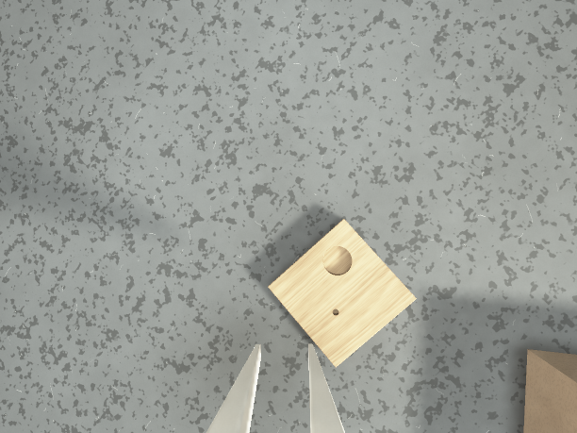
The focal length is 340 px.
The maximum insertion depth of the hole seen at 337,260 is 0.7 cm.
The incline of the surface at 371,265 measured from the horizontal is 0 deg.
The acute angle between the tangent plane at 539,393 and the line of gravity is 0 deg.
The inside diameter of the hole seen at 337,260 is 2.1 cm.
